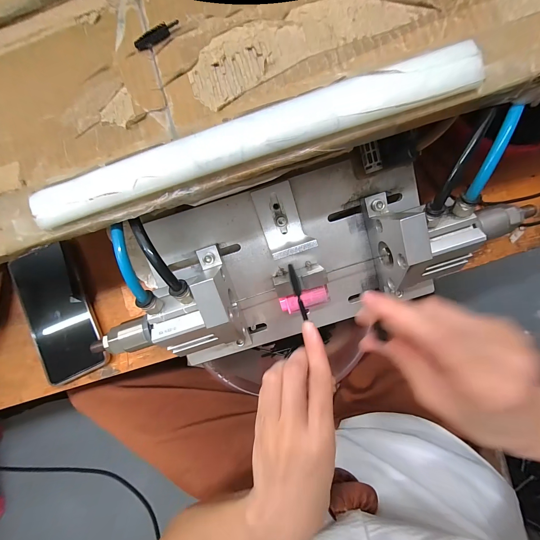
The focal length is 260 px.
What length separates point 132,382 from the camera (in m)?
0.388

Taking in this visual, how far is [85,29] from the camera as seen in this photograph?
0.616ft

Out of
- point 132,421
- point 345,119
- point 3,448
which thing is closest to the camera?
point 345,119

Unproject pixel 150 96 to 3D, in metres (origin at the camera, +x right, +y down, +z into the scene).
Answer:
(-0.084, -0.121, 0.182)

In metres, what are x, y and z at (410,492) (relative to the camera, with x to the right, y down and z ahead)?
(0.154, 0.244, 0.286)

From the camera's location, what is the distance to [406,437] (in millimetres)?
341

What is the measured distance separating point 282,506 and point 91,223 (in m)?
0.234

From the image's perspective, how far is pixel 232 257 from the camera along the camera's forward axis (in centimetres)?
26.2

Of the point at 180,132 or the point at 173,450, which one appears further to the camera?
the point at 173,450

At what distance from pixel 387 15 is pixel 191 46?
0.132 m

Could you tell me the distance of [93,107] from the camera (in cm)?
18.5

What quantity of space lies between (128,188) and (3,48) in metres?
0.154

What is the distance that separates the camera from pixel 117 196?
16.9 cm

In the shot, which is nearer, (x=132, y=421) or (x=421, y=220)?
(x=421, y=220)

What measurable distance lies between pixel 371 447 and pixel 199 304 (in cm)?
29.6

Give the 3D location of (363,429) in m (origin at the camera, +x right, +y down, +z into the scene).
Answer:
(0.126, 0.213, 0.349)

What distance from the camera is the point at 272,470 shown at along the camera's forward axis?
18.2 cm

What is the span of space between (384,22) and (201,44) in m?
0.122

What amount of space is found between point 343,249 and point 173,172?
17.5 centimetres

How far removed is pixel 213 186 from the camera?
17.3 centimetres

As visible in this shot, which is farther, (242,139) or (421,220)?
(421,220)

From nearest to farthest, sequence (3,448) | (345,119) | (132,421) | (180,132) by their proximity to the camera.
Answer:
(345,119) → (180,132) → (132,421) → (3,448)

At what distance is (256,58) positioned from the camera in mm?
177
